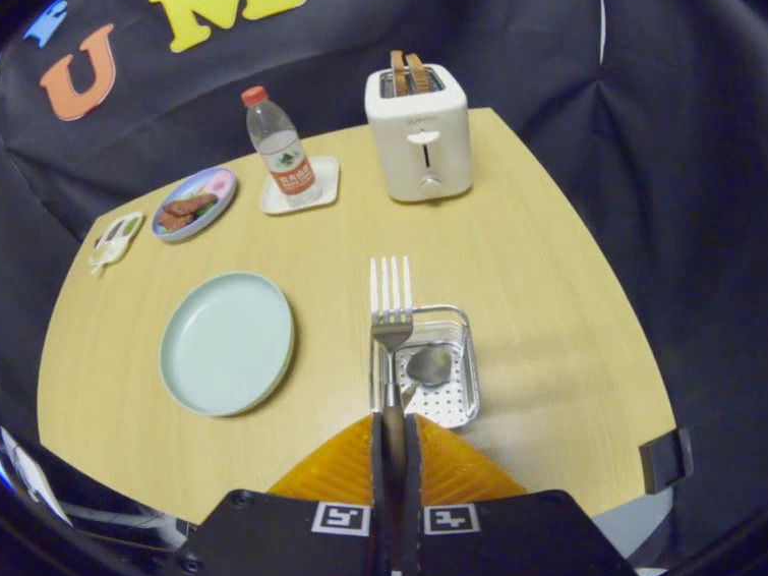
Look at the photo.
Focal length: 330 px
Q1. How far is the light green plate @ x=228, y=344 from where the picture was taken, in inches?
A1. 14.3 inches, roughly.

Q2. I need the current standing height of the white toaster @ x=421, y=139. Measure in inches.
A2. It's 7.2 inches tall.

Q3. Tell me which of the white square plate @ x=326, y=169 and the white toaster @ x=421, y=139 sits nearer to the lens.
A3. The white toaster is closer to the camera.

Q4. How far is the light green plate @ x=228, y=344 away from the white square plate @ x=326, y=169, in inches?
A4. The distance is about 15.3 inches.

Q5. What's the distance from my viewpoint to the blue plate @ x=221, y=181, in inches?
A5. The camera is 23.4 inches from the blue plate @ x=221, y=181.

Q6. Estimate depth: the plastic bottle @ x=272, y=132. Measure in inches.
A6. The plastic bottle @ x=272, y=132 sits about 15.0 inches away.

